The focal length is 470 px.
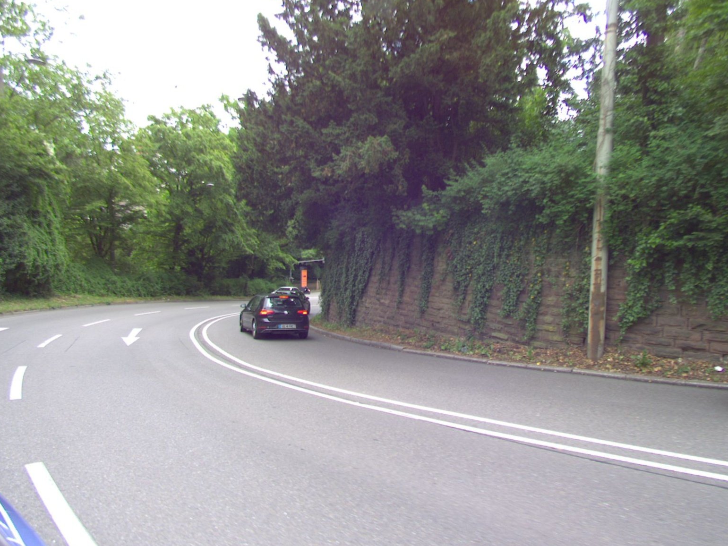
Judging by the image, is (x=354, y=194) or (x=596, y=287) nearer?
(x=596, y=287)

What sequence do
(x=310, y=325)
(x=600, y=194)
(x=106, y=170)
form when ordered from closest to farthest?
(x=600, y=194) → (x=310, y=325) → (x=106, y=170)

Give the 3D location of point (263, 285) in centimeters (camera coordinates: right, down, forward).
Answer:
(-1109, 142, 5237)

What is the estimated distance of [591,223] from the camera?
927 centimetres

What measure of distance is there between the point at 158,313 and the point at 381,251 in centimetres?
1599

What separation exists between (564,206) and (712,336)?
11.3 feet

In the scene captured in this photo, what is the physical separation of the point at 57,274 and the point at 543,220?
24989 millimetres

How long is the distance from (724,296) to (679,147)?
2.53 metres

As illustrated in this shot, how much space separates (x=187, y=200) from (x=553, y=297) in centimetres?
3242

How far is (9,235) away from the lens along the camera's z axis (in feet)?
71.2

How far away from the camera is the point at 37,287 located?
24.7 meters

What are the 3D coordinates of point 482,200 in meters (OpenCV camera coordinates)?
(2.56, -1.51, 10.13)

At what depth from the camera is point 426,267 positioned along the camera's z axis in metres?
12.8

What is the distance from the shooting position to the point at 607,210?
28.5ft

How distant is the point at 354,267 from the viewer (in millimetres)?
16455

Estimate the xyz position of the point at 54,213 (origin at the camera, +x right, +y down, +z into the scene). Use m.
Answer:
(-16.46, -3.10, 25.53)

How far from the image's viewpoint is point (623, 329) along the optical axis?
889 cm

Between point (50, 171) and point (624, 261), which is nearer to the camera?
point (624, 261)

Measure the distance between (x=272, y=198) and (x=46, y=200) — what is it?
445 inches

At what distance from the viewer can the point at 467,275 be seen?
11.6m

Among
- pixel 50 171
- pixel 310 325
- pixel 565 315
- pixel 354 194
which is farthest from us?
pixel 50 171

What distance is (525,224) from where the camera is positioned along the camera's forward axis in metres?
10.3

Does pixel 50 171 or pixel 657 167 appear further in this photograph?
pixel 50 171
